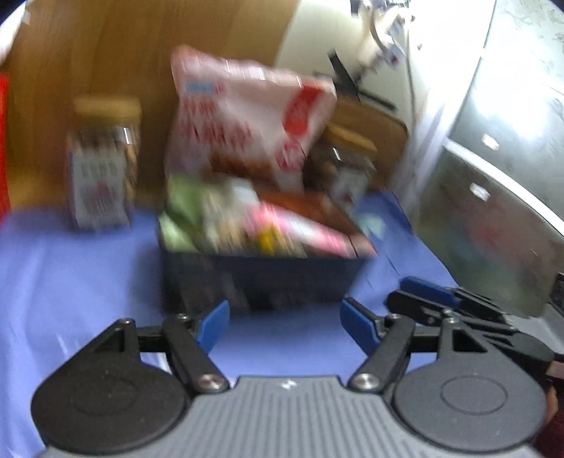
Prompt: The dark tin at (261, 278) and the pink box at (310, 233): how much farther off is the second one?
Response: 1.3 inches.

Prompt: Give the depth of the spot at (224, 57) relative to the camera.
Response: 11.3 inches.

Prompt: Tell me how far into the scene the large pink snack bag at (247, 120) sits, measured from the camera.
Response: 11.8 inches.

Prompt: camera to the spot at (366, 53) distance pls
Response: 13.7 inches.

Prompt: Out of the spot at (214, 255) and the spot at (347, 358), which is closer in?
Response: The spot at (214, 255).

